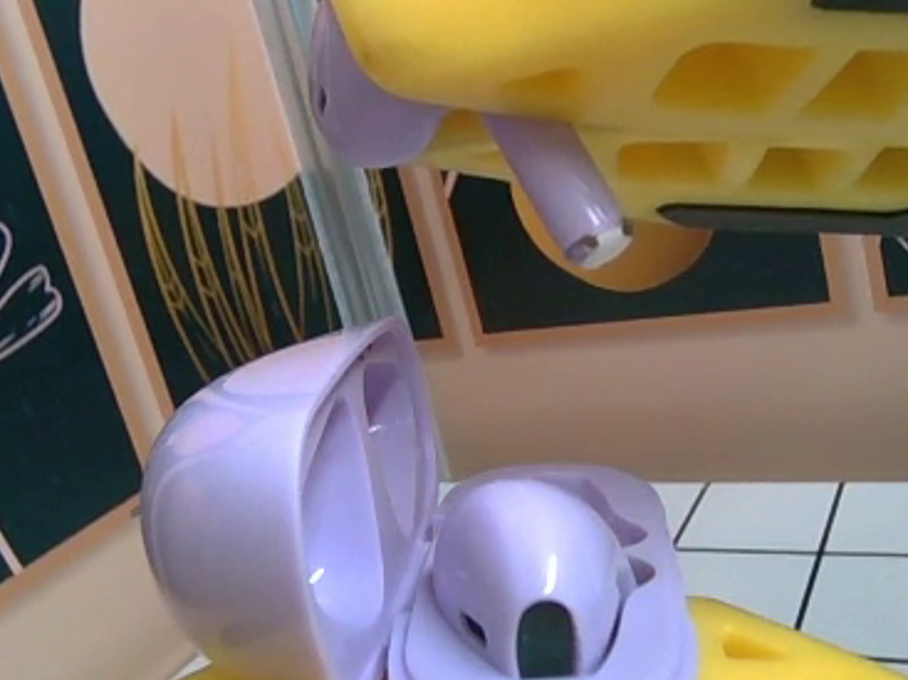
Which is it in the photo: is the lilac earbud at (533, 577) to the left or to the right of the lilac charging case at (303, 545)?
right
Consider the lilac earbud at (533, 577). Is the lid at (290, 478) to its right or its left in the image?
left
is the lilac earbud at (533, 577) less than 1 in across
Write 1 for yes and 0 for no.
1
